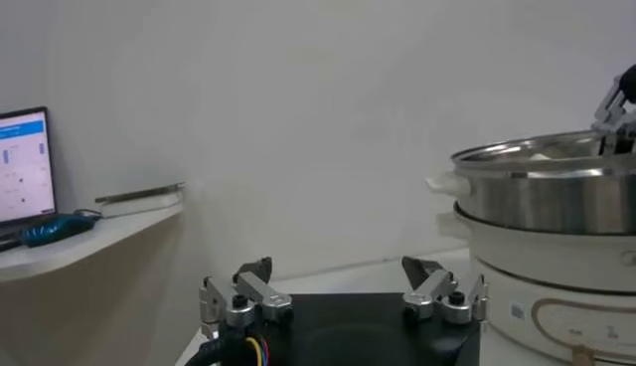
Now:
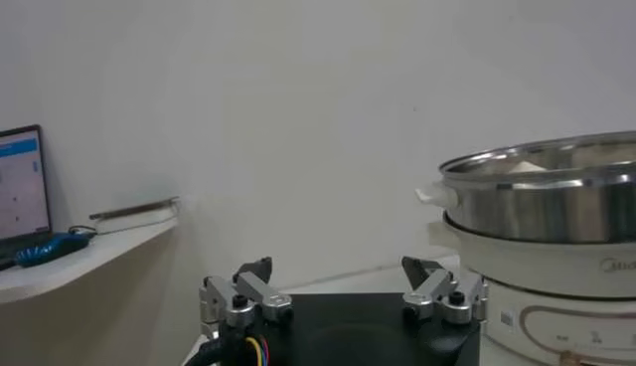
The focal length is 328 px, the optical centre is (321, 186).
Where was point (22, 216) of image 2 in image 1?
[28, 197]
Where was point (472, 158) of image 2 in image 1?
[486, 149]
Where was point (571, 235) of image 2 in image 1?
[589, 226]
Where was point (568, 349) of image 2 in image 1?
[582, 344]
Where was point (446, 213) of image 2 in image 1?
[457, 203]
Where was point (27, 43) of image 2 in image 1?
[35, 23]
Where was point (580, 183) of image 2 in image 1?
[600, 172]
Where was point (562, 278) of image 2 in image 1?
[578, 271]
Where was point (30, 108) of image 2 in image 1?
[37, 90]
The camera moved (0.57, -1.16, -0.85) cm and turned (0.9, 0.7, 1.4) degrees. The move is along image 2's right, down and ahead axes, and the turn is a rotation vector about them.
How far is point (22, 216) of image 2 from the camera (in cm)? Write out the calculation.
Same point in image 1: (28, 197)
Lens distortion: small
With the camera's turn undone = (28, 197) rotated by (-0.9, -0.7, -1.4) degrees = (21, 210)
Parallax in y = 210 - 216 = -6 px, too small to triangulate
Depth ≈ 64.8 cm
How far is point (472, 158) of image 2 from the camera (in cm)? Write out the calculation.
Same point in image 1: (486, 149)
Lens distortion: small
With the camera's turn undone = (486, 149) rotated by (-0.9, -0.7, -1.4) degrees = (480, 150)
Parallax in x = 480 - 472 = 8 px, too small to triangulate
Depth ≈ 51.7 cm
